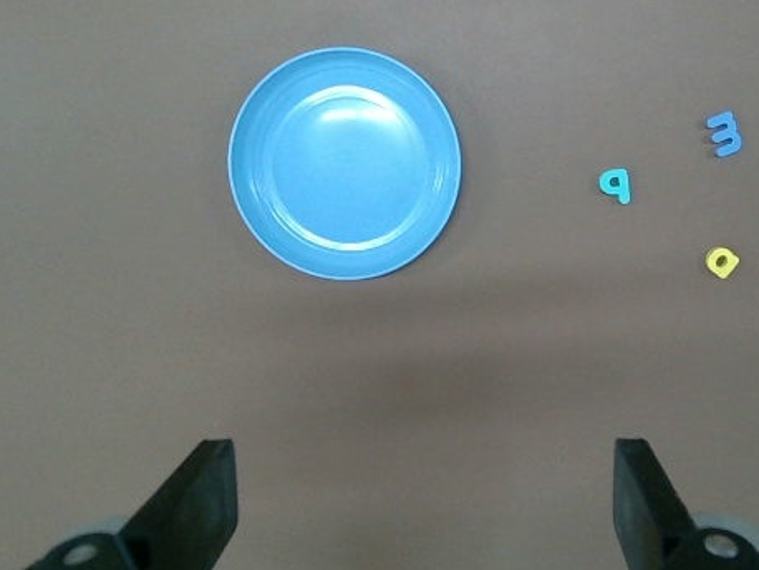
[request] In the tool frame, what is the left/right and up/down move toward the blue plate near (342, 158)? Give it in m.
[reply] left 0.100m, then up 0.073m
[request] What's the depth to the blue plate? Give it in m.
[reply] about 0.560m
